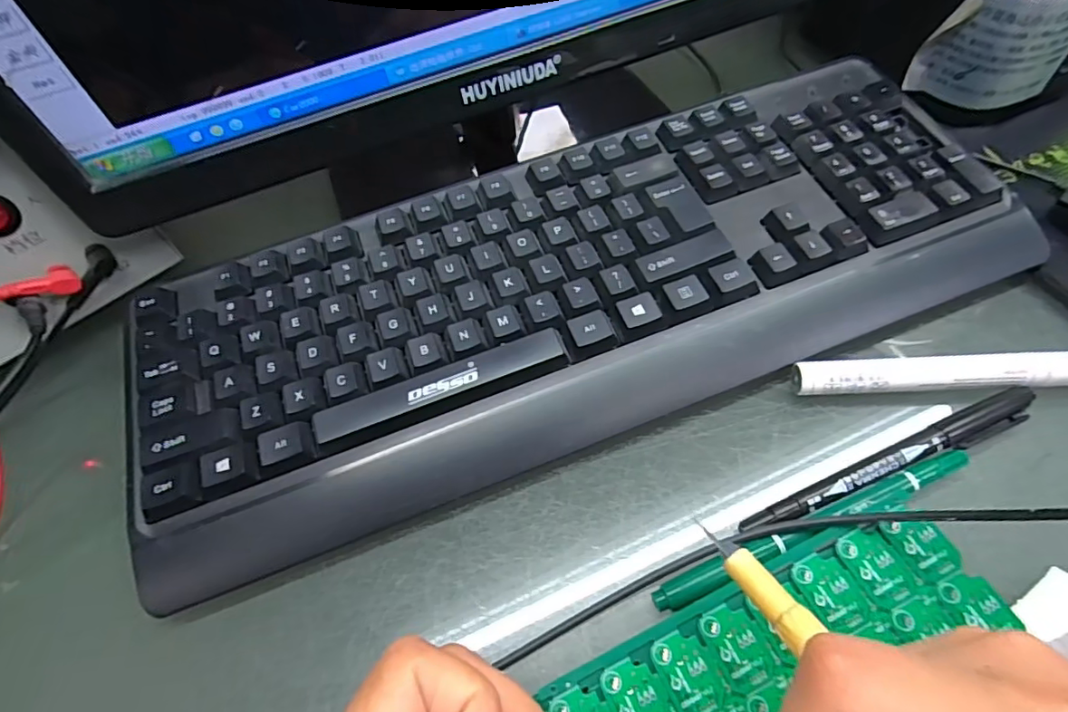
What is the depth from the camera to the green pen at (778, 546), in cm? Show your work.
Edge pixels: (655, 603), (968, 457)
True size across the view ≈ 13.3 cm
Size in pixels = sqrt((968 - 655)^2 + (603 - 457)^2) = 345 px
Focal length ≈ 530 px
Distance from the camera = focal length * true size / size in pixels = 530 * 13.3 / 345 = 20.4 cm
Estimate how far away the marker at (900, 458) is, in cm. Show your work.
Edge pixels: (740, 530), (1036, 395)
True size across the view ≈ 13.3 cm
Size in pixels = sqrt((1036 - 740)^2 + (530 - 395)^2) = 325 px
Distance from the camera = focal length * true size / size in pixels = 530 * 13.3 / 325 = 21.7 cm
